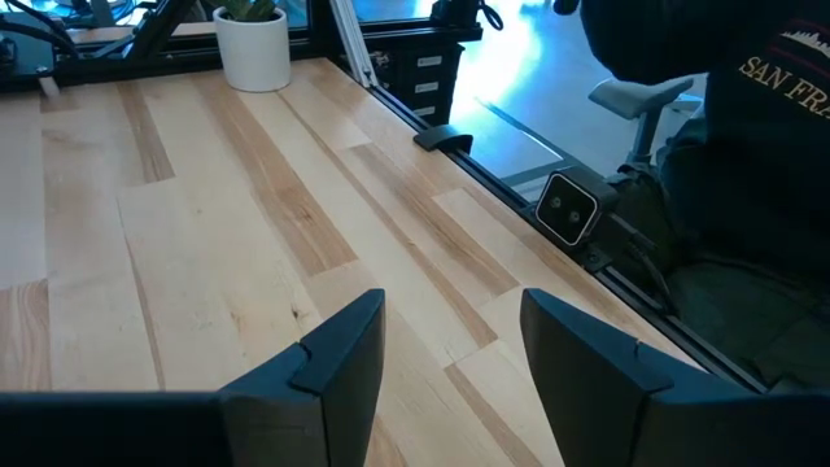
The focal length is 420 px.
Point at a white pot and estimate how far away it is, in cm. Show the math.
Position in the image: (252, 40)
Edge pixels: (220, 51), (288, 47)
Size in pixels = sqrt((288 - 220)^2 + (51 - 47)^2) = 68 px
True size ≈ 7.5 cm
Distance from the camera = focal length * true size / size in pixels = 420 * 7.5 / 68 = 46.3 cm
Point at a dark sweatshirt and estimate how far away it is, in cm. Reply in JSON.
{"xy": [747, 40], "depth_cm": 38.7}
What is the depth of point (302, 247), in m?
0.307
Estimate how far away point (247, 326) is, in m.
0.253
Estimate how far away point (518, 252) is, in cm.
32.5
